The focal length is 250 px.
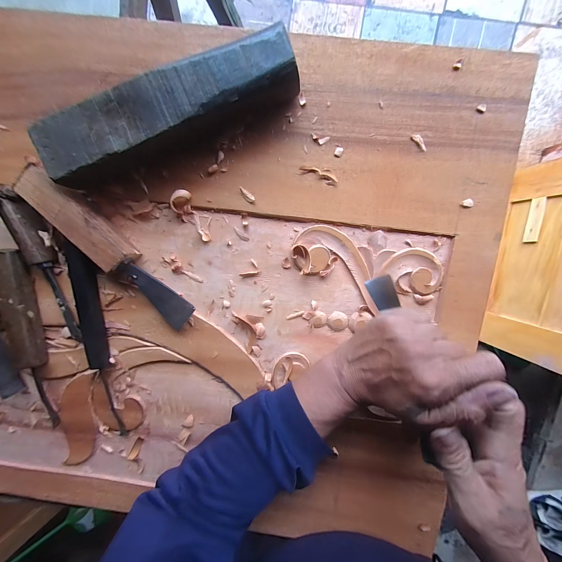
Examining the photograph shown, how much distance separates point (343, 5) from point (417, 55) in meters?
1.19

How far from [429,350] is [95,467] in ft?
1.41

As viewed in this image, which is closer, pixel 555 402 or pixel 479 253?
pixel 479 253

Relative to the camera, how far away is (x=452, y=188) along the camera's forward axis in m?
0.27

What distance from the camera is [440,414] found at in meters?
0.19

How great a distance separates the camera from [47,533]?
1133 mm

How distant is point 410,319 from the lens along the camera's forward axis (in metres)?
0.23

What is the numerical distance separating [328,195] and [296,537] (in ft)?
1.41

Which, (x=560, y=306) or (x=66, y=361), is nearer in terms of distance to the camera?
(x=66, y=361)

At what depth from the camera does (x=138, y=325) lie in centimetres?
30.2

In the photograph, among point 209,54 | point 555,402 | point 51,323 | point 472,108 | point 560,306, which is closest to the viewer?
point 209,54

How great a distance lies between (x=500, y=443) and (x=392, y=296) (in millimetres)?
142

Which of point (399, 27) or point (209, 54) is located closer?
point (209, 54)

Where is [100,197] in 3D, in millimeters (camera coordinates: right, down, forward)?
(-208, -96, 287)

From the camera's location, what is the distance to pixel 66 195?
0.26m

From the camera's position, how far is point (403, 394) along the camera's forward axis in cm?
20.2

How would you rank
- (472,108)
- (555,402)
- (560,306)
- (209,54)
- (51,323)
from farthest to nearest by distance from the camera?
(555,402) > (560,306) > (51,323) > (472,108) > (209,54)

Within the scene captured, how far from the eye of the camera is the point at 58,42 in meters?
0.27

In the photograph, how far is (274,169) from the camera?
0.893 feet

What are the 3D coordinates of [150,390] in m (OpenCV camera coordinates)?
(-0.164, 0.138, 0.314)

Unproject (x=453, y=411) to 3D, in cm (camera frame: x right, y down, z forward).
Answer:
(13.0, 9.8, 18.8)

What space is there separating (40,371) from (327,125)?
1.449 ft

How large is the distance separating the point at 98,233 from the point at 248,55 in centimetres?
22.5
